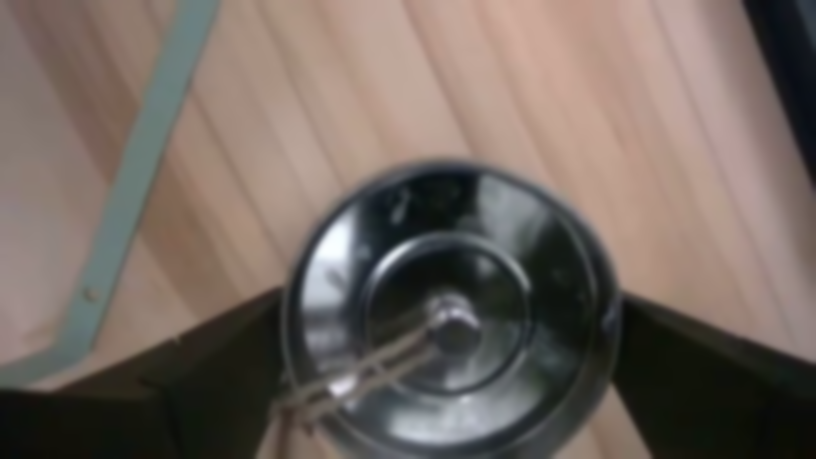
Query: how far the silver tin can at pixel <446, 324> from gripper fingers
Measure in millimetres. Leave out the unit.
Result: 14
